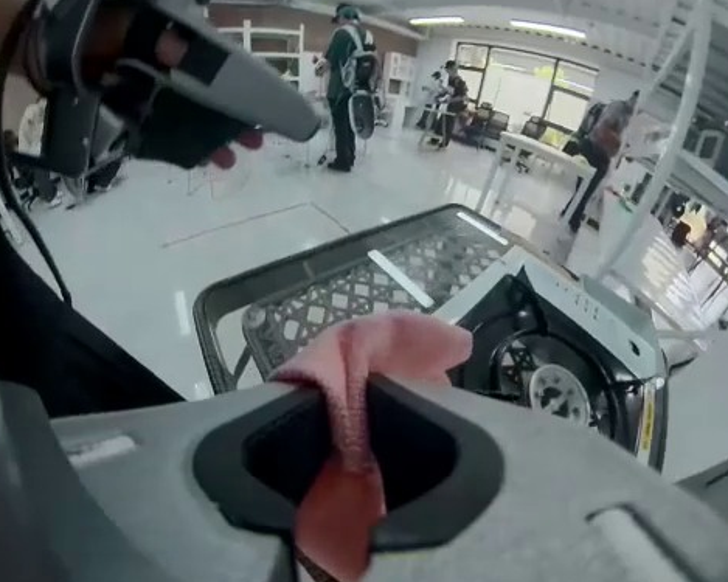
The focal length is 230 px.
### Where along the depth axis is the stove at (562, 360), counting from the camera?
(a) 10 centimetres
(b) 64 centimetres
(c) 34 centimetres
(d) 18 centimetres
d

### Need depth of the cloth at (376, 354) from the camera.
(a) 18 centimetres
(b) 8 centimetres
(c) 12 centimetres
c

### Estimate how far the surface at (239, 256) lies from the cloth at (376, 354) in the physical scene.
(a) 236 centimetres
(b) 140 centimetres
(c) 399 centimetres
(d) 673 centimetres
b

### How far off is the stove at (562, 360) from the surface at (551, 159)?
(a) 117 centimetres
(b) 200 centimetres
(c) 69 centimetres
b

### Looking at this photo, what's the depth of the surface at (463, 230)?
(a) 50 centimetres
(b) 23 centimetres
a

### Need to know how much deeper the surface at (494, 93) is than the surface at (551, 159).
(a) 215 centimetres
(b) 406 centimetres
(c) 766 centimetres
a

